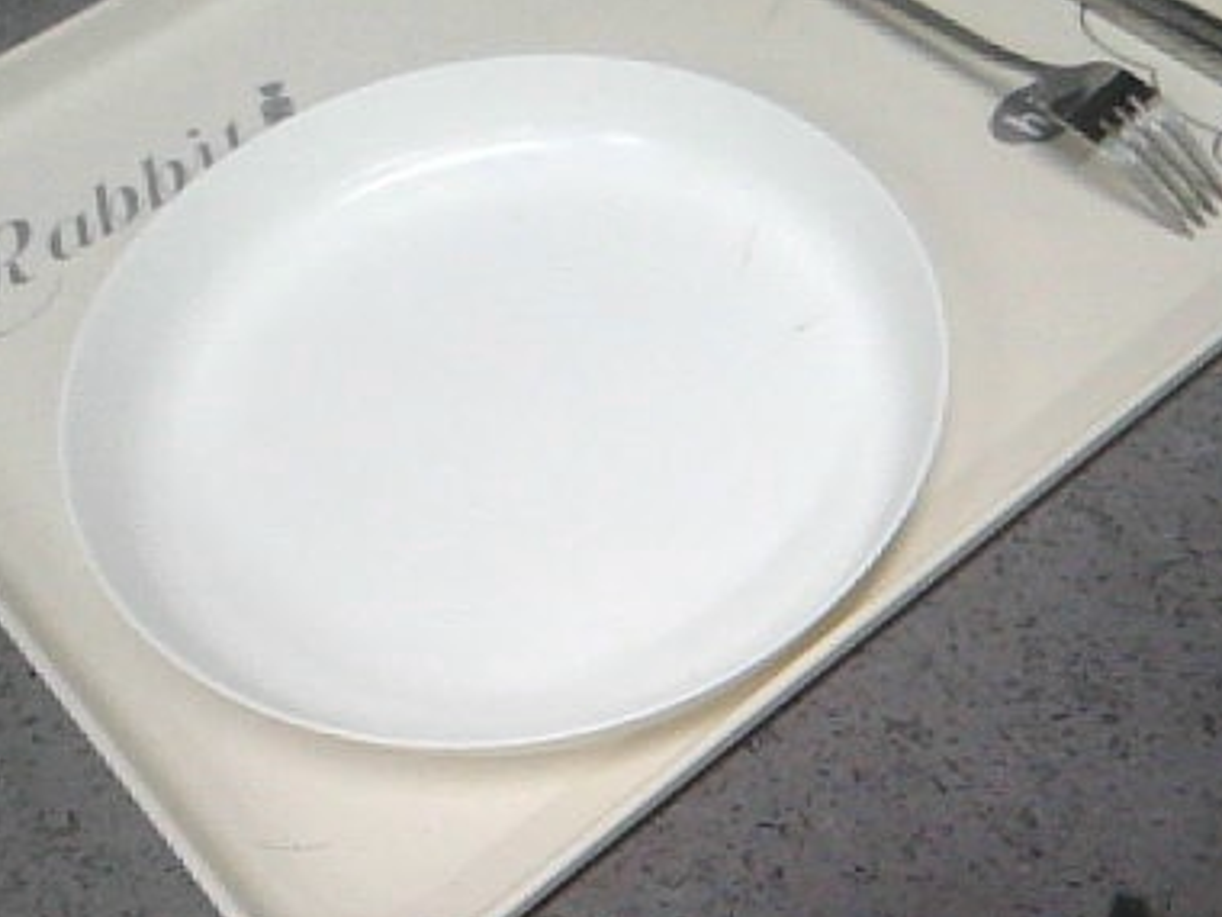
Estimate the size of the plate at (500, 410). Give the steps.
Actual size: about 18.4 cm
Edges: (62, 402), (943, 402)
Apparent size = 943 - 62 = 881 px
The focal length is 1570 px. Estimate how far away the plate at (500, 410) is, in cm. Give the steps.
Depth = focal length * actual size / apparent size = 1570 * 18.4 / 881 = 32.8 cm
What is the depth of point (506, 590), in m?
0.323
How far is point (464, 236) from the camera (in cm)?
37.4
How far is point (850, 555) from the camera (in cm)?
31.5
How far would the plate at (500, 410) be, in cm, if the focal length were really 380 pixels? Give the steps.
Depth = focal length * actual size / apparent size = 380 * 18.4 / 881 = 7.9 cm
